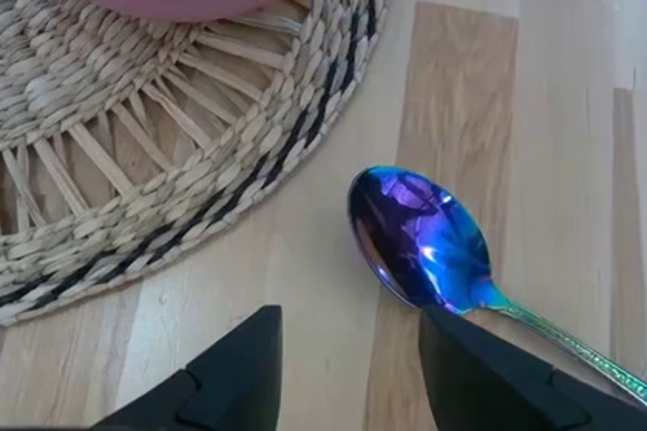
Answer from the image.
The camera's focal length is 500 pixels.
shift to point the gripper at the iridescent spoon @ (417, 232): 1.0 inches right and 0.1 inches up
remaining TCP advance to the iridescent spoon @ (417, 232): 2.5 inches
